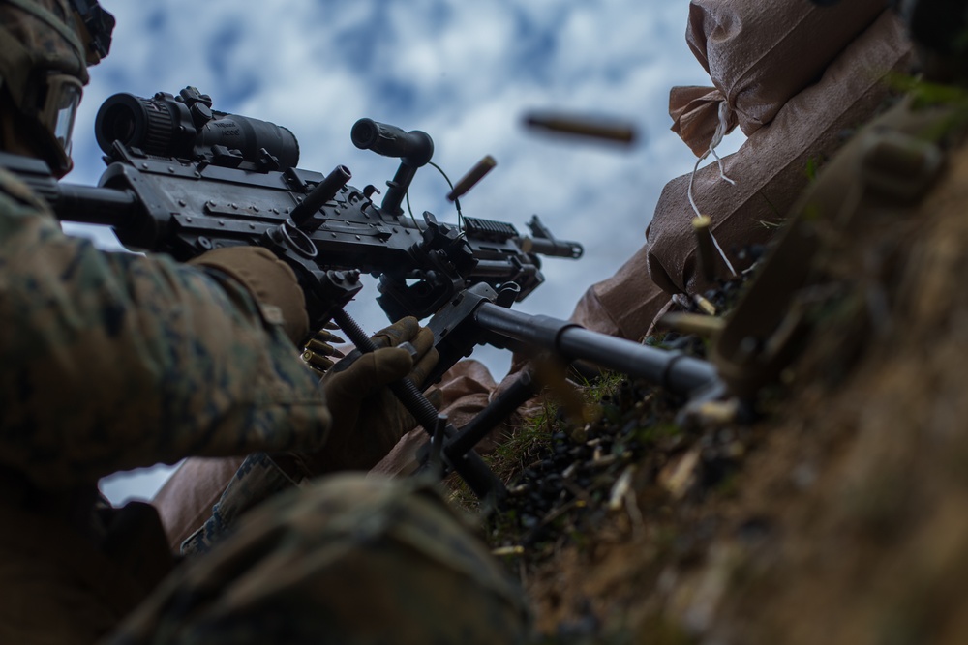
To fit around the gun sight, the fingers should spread 0.08 m.
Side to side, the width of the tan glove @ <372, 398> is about 0.12 m.
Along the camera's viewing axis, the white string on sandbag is 1.64 m out.
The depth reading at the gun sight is 1.57 m.
